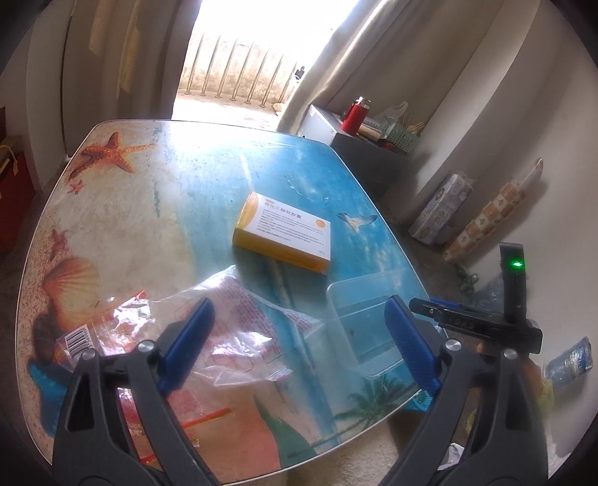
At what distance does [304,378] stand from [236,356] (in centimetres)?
7.3

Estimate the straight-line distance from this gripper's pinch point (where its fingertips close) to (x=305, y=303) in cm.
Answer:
12.3

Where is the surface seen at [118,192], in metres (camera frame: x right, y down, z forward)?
(-0.240, -0.059, 0.228)

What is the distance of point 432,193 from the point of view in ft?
4.276

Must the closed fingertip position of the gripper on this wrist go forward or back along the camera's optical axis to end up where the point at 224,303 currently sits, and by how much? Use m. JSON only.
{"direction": "forward", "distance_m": 0.061}

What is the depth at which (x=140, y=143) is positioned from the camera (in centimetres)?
30.0

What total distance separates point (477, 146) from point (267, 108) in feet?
6.169

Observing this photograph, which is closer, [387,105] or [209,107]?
[387,105]

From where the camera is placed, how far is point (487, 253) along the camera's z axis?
1303mm

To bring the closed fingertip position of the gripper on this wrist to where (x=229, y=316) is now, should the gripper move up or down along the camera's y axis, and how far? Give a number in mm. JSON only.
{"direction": "down", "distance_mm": 37}

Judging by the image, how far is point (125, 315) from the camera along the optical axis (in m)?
0.153

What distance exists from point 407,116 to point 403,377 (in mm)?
1363

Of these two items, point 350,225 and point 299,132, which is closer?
point 350,225

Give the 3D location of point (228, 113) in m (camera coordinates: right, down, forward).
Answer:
(-0.594, -1.023, 1.632)

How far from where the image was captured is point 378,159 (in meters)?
1.123

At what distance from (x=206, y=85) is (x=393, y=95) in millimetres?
1683

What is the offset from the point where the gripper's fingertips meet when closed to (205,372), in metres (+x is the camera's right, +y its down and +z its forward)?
(-0.073, 0.069, 0.013)

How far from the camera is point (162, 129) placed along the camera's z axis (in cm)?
34.8

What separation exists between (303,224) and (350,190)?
219 millimetres

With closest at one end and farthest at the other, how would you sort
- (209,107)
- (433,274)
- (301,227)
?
(301,227), (433,274), (209,107)

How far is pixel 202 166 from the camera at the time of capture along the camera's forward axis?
32.3 centimetres

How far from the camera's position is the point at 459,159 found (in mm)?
1108

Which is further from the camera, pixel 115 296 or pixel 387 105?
pixel 387 105

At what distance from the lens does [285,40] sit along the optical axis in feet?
4.905

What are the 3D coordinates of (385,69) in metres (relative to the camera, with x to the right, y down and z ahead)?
(0.470, -0.934, 0.955)

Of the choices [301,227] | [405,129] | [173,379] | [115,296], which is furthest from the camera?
[405,129]

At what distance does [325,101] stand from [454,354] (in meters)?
1.333
